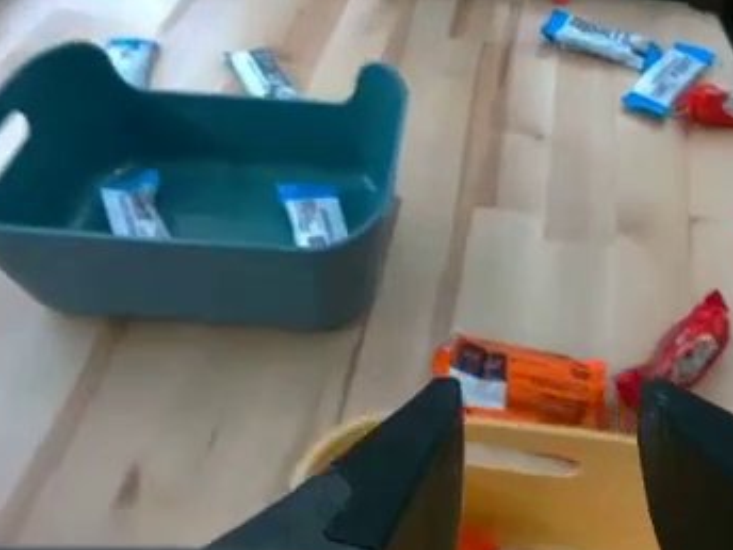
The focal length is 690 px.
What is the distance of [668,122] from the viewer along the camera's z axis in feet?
1.491

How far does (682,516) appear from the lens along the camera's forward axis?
8.1 cm

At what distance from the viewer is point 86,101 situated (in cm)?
41.8

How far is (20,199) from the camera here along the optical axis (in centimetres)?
38.9

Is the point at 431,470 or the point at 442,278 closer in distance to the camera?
the point at 431,470

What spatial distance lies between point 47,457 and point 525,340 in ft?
0.747

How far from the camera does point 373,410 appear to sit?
0.333 m

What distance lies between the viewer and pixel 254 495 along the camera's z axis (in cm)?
31.1

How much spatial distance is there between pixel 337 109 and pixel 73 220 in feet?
0.524

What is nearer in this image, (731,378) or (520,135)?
(731,378)

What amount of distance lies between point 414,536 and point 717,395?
0.992ft

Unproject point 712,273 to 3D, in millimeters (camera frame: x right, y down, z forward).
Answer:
(197, -1, 367)

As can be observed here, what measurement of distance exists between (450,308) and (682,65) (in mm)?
282

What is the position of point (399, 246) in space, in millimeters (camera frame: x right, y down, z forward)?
(20, -16, 400)

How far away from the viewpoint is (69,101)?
1.351ft

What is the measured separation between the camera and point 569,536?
0.267 m

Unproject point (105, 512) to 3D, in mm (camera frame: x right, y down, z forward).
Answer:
(-109, 101, 314)

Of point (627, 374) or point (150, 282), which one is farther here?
point (150, 282)

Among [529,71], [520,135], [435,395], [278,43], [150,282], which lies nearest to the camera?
[435,395]

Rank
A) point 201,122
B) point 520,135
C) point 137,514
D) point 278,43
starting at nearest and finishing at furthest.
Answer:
point 137,514 → point 201,122 → point 520,135 → point 278,43

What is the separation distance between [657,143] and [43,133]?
367 millimetres

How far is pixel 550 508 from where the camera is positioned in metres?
0.259

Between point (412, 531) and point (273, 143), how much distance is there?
0.375 m
